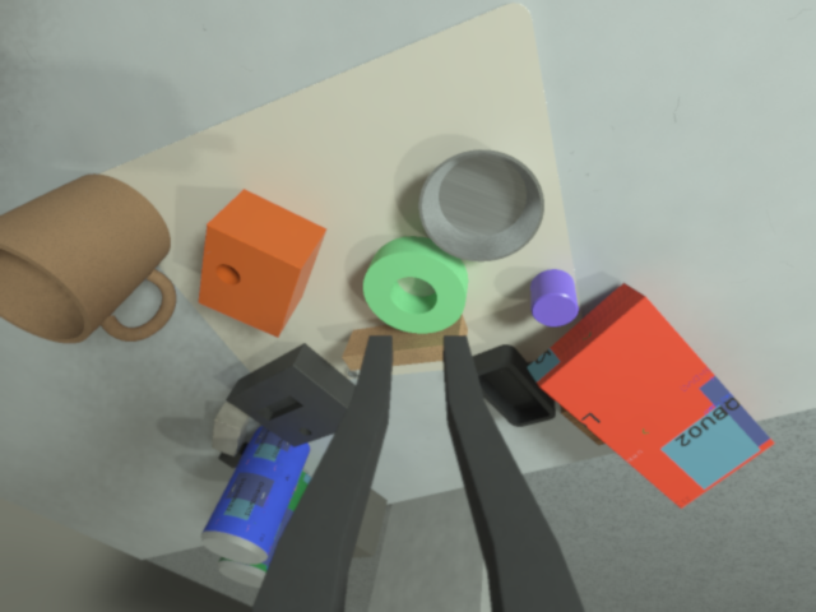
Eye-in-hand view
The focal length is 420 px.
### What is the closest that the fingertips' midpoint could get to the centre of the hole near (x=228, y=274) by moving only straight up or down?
15 cm.

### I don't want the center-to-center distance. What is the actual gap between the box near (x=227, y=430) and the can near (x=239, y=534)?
1 cm.

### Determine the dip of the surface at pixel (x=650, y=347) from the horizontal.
24°.

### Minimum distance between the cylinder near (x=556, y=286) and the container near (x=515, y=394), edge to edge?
5 cm.

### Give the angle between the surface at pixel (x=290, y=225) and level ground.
90°.

